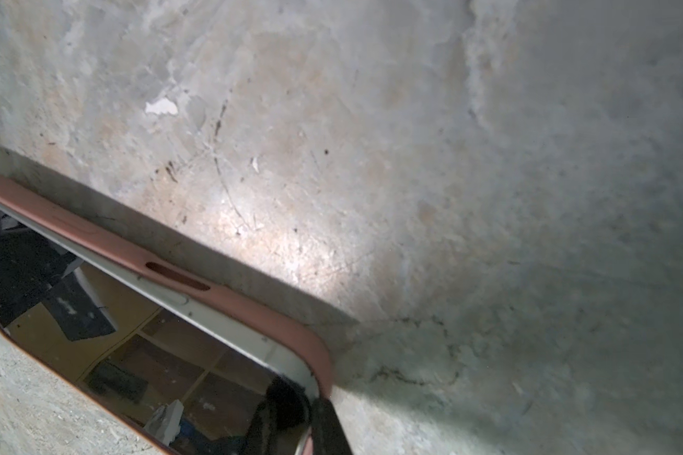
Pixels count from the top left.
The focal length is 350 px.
To center the pink phone case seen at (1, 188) on the gripper's axis, what sideways and vertical motion is required? left 10.3 cm, then up 3.9 cm
How far ahead of the fingertips, along the gripper's axis, is the pink phone case? 5.7 cm
